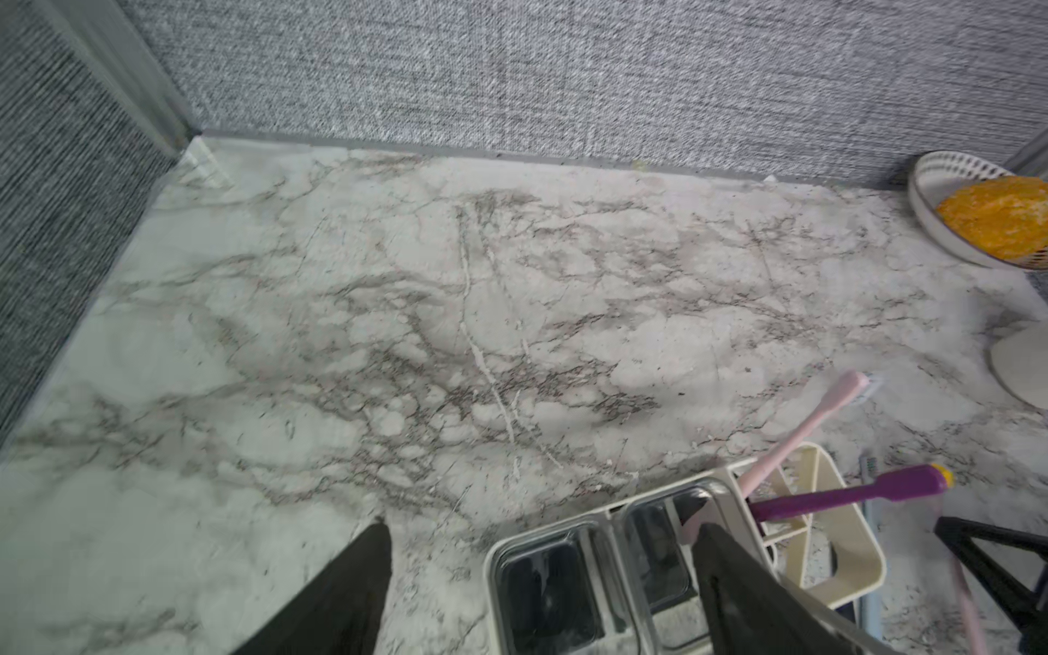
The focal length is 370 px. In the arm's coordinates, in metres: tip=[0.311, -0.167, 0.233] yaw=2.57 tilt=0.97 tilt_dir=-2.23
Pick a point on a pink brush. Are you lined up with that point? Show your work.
Pink brush: pixel (804, 432)
Where the gripper would land if it went straight down: (499, 544)
Error right in the picture ≈ 0.158 m
Error up in the picture ≈ 0.050 m
Picture right, in the arm's axes = (cos(yaw), sin(yaw)) = (cos(2.57), sin(2.57)) = (-0.841, 0.541)
Picture up, in the arm's axes = (-sin(yaw), cos(yaw)) = (-0.541, -0.841)
Move = error right · picture right + error up · picture up = 0.158 · (-0.841, 0.541) + 0.050 · (-0.541, -0.841) = (-0.160, 0.043) m
New position = tip + move = (0.311, -0.167) + (-0.160, 0.043) = (0.151, -0.124) m
Length of the move = √((-0.160)² + 0.043²) = 0.166 m
Lined up (within 0.02 m)? 0.166 ≥ 0.02, so no
